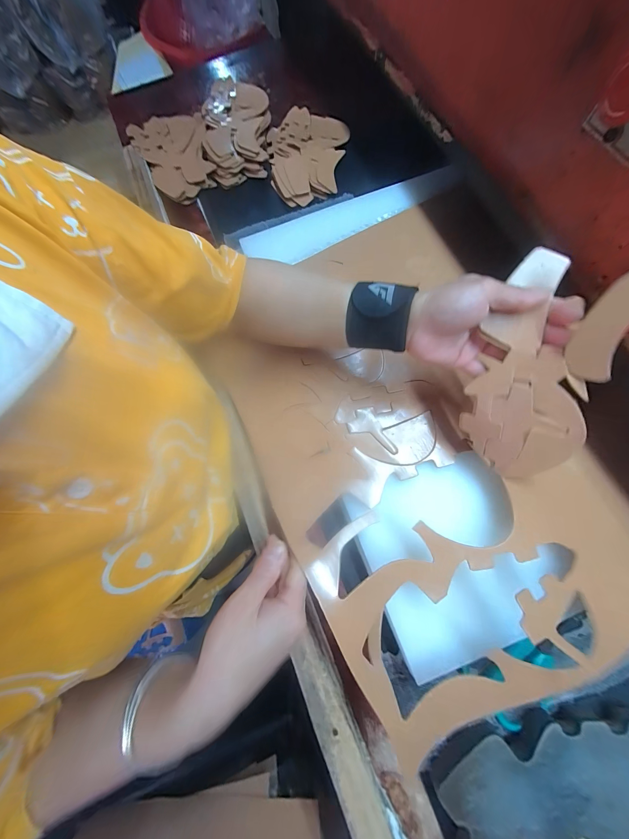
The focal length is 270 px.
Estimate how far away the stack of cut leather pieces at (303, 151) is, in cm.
48.5
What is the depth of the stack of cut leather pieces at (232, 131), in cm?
49.2
